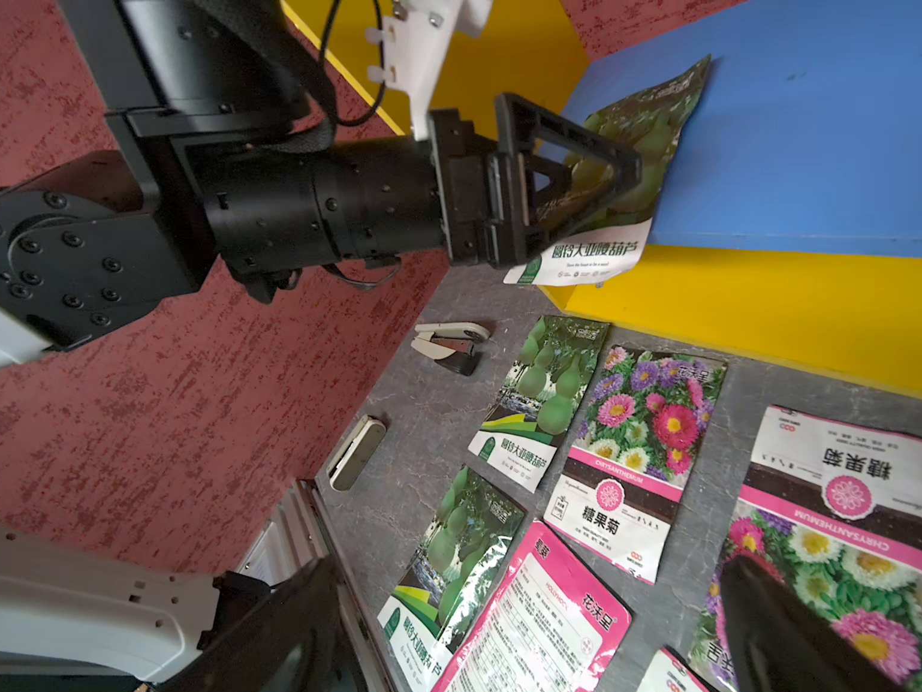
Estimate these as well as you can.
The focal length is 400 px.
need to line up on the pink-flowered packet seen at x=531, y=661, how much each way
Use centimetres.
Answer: Right 0.6 centimeters, down 25.5 centimeters
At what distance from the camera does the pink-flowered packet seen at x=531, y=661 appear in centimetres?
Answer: 31.6 centimeters
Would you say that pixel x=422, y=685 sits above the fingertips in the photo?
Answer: No
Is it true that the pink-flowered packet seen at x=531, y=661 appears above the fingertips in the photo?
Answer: No
